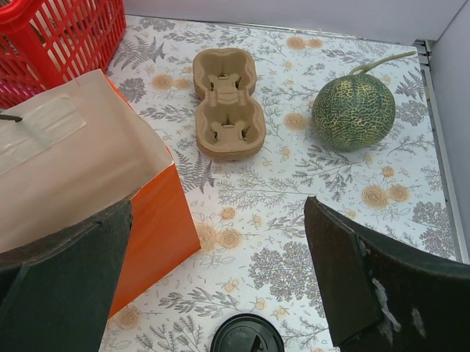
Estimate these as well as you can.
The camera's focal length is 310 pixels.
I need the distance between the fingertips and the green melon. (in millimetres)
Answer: About 351 millimeters
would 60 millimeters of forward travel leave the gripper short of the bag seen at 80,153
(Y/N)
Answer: Y
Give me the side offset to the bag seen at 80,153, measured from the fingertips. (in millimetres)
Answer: Left: 139 millimeters
